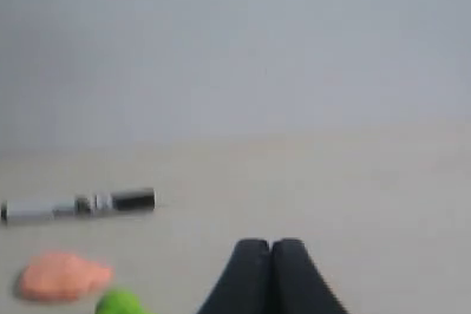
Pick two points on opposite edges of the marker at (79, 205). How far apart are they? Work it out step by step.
Actual span ≈ 14.8 cm
Edge pixels: (0, 213), (155, 199)
Apparent span = √((155 - 0)² + (213 - 199)²) = 156 px
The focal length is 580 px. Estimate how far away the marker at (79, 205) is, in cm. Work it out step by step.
Depth = focal length · actual span / apparent span = 580 · 14.8 / 156 = 55.0 cm
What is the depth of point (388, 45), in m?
0.706
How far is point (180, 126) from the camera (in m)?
0.715
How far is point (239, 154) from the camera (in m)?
0.693
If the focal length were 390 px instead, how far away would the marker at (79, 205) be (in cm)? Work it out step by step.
Depth = focal length · actual span / apparent span = 390 · 14.8 / 156 = 37.0 cm
